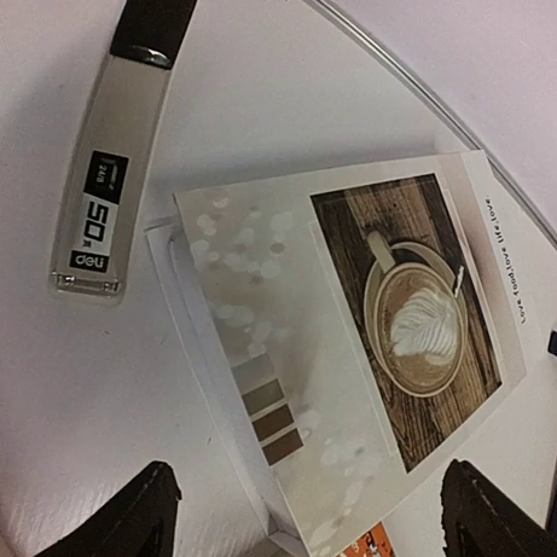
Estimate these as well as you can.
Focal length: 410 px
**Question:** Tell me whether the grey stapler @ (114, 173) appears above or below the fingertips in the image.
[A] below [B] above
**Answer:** B

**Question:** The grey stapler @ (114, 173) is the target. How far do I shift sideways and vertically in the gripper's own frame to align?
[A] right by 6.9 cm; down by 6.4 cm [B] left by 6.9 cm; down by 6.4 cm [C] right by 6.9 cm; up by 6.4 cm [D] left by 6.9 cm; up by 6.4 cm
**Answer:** D

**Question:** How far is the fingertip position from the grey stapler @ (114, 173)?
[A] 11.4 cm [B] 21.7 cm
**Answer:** A

